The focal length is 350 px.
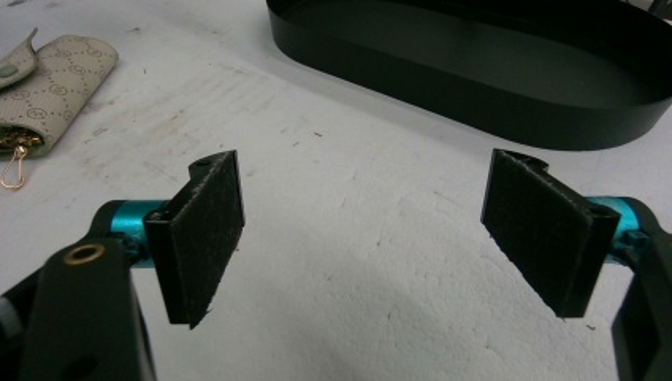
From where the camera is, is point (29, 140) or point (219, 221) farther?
point (29, 140)

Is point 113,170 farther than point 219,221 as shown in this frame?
Yes

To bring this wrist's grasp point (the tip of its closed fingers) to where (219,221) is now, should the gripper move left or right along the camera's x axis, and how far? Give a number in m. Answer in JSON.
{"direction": "left", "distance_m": 0.040}

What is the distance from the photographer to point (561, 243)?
0.253 feet

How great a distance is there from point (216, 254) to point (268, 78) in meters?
0.188

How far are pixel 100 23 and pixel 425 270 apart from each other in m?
0.368

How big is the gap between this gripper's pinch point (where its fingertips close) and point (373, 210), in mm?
58

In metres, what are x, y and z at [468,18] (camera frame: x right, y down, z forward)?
(0.117, -0.151, 0.300)

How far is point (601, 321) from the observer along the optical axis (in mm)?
131

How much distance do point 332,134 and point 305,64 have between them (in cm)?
8.2

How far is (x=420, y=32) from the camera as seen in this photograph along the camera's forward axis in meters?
0.288

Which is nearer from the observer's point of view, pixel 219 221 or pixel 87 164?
pixel 219 221

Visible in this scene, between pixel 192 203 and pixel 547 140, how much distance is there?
0.620 ft

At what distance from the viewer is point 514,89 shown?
231mm

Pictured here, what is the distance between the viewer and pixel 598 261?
0.237ft

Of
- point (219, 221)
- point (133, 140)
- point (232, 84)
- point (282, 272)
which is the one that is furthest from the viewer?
point (232, 84)

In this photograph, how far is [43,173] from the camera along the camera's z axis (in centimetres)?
19.4

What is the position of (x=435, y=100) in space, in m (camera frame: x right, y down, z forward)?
(0.061, -0.055, 0.211)

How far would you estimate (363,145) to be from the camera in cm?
20.0

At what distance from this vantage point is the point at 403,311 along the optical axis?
13.6cm

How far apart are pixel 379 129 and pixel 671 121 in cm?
17.4

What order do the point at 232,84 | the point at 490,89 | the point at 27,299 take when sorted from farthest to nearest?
the point at 232,84
the point at 490,89
the point at 27,299

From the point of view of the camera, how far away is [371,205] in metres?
0.171

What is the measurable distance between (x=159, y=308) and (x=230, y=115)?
0.419 feet

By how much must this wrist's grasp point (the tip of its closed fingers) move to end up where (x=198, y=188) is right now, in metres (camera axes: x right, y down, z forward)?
(-0.042, -0.007, -0.029)

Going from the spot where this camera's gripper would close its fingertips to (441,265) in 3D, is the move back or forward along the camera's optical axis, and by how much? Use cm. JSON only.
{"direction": "forward", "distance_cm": 3.6}

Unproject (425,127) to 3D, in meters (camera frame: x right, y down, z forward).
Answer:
(0.054, -0.038, 0.208)
